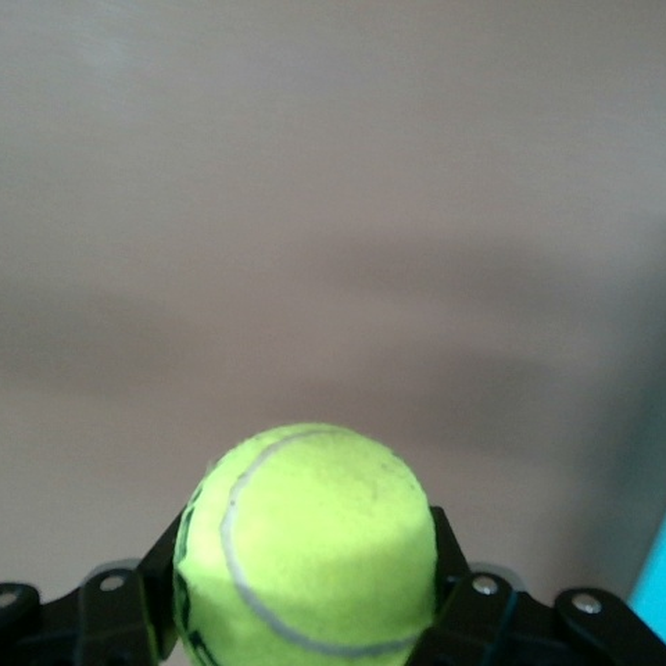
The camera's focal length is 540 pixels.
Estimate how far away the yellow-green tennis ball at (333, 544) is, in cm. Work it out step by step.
True span ≈ 6.4 cm
Opposite edges: (176, 544), (434, 544)
Span in pixels = 434 - 176 = 258 px
Distance = focal length · true span / span in pixels = 540 · 6.4 / 258 = 13.4 cm
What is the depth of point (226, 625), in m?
0.120
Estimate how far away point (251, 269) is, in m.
0.317
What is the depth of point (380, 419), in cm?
35.0
